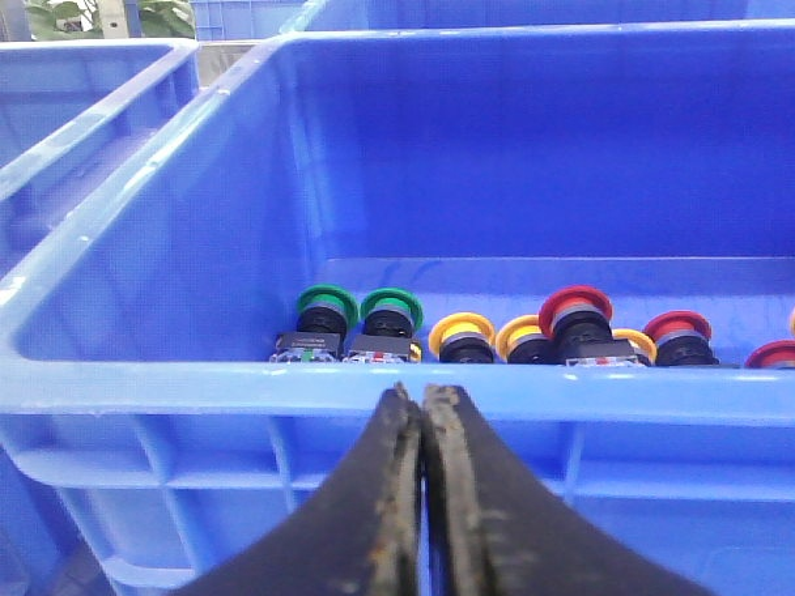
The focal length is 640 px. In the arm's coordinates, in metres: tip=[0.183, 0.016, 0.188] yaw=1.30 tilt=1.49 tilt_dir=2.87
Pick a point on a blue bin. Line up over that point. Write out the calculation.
Blue bin: pixel (171, 234)
Spot straight below the gripper: (416, 470)
Offset right in the picture ≈ -0.091 m
Offset up in the picture ≈ 0.139 m
Picture right, in the arm's axes = (cos(yaw), sin(yaw)) = (cos(1.30), sin(1.30)) = (0.267, 0.964)
Picture up, in the arm's axes = (-sin(yaw), cos(yaw)) = (-0.964, 0.267)
Move = offset right · picture right + offset up · picture up = -0.091 · (0.267, 0.964) + 0.139 · (-0.964, 0.267) = (-0.158, -0.051) m
Target = tip + move = (0.183, 0.016) + (-0.158, -0.051) = (0.025, -0.035) m
Length of the move = √((-0.158)² + (-0.051)²) = 0.166 m
Lined up before moving (within 0.02 m)? 0.166 ≥ 0.02, so no
